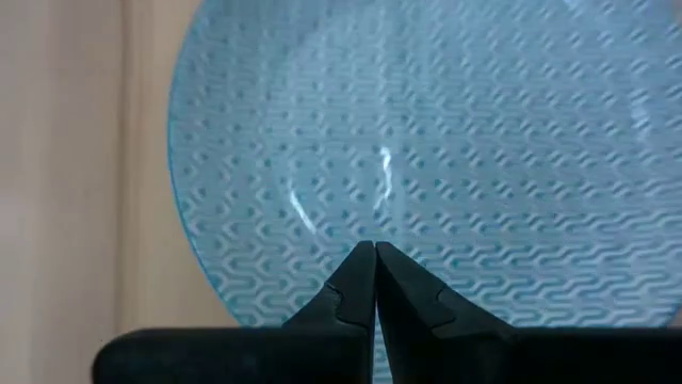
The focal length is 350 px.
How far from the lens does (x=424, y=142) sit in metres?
0.143

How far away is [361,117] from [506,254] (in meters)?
0.081

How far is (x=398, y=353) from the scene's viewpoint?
0.079 metres

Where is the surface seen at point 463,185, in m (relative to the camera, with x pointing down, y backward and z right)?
(-0.004, -0.141, 0.049)

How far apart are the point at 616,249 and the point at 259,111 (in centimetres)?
15.6

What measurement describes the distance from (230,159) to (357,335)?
116 mm

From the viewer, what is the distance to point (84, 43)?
14.3 cm

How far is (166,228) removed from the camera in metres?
0.136

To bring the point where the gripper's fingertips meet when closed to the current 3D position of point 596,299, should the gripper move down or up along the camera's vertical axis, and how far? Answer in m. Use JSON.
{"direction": "down", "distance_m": 0.022}

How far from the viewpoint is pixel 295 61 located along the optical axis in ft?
0.476

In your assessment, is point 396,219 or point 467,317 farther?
point 396,219

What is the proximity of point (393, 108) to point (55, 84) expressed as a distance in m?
0.139

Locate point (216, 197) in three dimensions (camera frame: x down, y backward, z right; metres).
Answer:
(0.001, -0.135, -0.050)

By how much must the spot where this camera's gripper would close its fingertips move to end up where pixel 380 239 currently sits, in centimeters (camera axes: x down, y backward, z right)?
(-0.2, -2.7, 0.4)

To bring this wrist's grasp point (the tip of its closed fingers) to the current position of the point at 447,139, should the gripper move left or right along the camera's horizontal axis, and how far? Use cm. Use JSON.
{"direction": "right", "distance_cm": 3.3}

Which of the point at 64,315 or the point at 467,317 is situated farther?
the point at 64,315

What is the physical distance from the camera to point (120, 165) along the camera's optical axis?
5.41 inches

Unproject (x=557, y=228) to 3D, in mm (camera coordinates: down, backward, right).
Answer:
(14, -140, 87)

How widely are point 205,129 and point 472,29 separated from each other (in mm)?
122

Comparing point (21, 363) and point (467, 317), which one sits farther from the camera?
point (21, 363)

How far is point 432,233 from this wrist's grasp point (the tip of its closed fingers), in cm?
3.8

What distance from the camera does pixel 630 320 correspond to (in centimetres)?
13.4

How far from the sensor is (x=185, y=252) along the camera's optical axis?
13.5 centimetres

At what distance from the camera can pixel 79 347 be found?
0.128 metres
